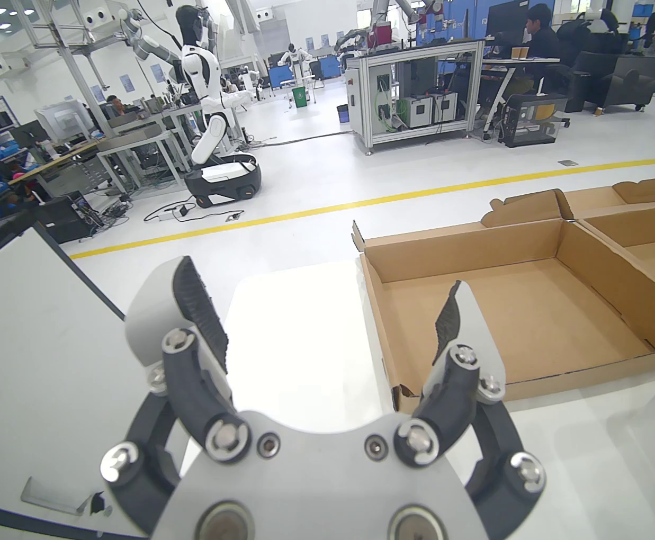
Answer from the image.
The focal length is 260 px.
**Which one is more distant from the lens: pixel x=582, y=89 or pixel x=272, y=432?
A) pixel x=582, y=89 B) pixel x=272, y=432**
A

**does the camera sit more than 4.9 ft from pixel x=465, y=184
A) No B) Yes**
B

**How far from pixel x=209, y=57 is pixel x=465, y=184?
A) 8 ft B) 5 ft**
A

